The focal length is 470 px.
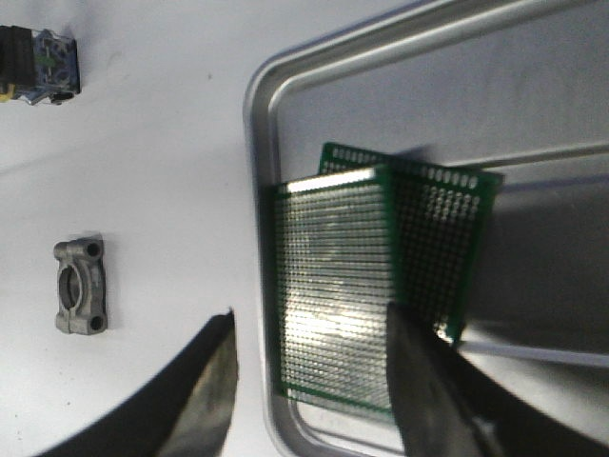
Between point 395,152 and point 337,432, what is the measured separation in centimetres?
9.9

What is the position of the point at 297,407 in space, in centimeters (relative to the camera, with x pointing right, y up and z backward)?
(-0.2, -7.2, -17.7)

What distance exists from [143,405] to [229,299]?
127 mm

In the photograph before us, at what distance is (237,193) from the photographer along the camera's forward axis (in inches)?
7.79

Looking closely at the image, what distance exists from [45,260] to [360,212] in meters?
0.249

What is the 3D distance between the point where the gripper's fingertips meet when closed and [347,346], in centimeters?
4.8

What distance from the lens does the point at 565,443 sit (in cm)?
6.2

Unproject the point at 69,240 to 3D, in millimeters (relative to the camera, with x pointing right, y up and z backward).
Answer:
(-143, -14, -292)

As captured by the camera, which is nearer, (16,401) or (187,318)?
(187,318)

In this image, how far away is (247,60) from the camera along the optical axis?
0.191 meters

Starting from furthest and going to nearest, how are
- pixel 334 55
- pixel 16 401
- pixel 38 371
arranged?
pixel 16 401
pixel 38 371
pixel 334 55

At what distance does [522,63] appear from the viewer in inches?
4.90

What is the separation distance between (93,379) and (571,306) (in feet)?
0.850

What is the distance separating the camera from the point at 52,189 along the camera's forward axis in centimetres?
30.3

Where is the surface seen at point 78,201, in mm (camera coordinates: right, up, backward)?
(-134, 10, -283)

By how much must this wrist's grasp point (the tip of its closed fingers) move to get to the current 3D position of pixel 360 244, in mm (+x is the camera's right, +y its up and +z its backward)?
(17, 23, -40)

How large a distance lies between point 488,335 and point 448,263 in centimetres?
2.2

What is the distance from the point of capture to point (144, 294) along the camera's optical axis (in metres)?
0.244

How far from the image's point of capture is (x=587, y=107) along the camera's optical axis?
11.6cm

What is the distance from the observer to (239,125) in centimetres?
19.6

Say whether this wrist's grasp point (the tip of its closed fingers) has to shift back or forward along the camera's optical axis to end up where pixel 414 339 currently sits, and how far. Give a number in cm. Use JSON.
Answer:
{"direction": "back", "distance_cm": 2.2}

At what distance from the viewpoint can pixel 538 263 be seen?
12.3cm

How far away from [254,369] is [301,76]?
11.9 centimetres

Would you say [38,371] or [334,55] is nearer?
[334,55]

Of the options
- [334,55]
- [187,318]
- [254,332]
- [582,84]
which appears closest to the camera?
[582,84]

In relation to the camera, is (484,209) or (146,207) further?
(146,207)

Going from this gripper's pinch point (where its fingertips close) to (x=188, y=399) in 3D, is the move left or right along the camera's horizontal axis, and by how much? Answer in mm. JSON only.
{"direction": "left", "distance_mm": 21}
